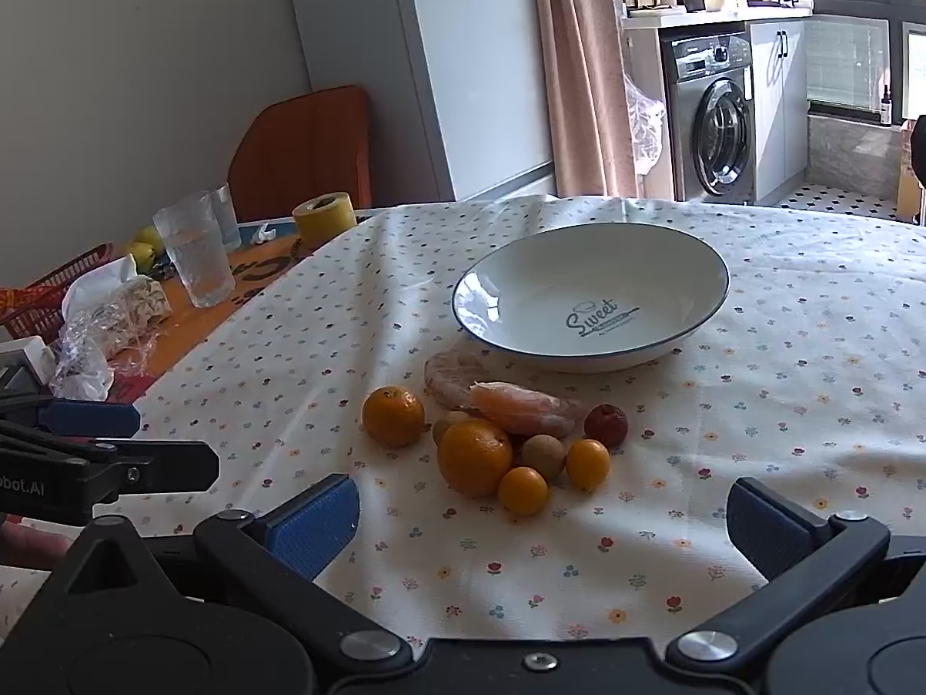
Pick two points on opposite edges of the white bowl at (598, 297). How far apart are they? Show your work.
True span ≈ 20.0 cm
Edge pixels: (452, 303), (726, 292)
Span in pixels = √((726 - 452)² + (303 - 292)²) = 274 px
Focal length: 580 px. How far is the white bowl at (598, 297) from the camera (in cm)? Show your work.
Depth = focal length · true span / span in pixels = 580 · 20.0 / 274 = 42.3 cm
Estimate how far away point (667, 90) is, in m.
1.621
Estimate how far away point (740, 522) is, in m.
0.121
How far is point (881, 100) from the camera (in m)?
2.261
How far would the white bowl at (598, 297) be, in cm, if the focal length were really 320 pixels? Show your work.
Depth = focal length · true span / span in pixels = 320 · 20.0 / 274 = 23.4 cm
